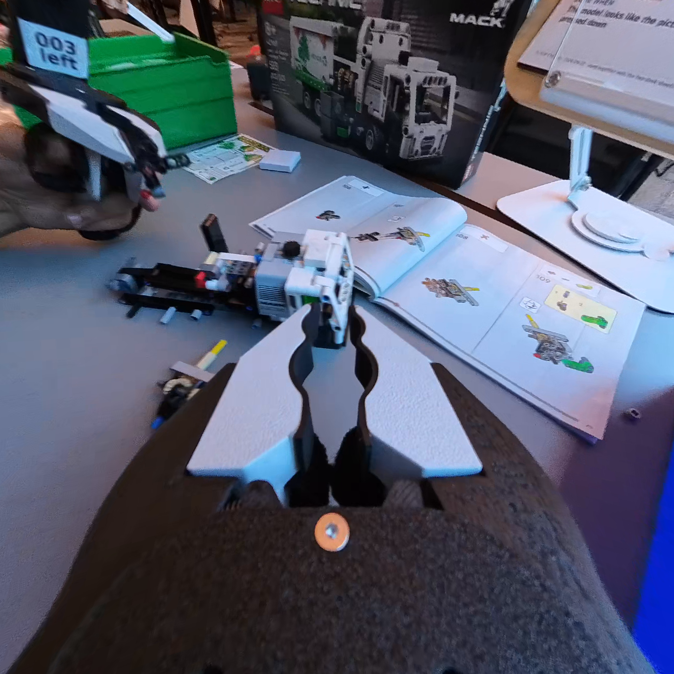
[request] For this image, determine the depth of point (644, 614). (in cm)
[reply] 14.0 cm
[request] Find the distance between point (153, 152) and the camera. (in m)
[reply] 0.184 m
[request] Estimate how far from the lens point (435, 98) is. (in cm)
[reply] 34.7 cm
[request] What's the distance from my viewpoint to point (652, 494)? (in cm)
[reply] 17.6 cm
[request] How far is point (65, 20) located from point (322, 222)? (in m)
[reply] 0.250 m
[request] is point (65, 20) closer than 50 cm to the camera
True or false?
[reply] True
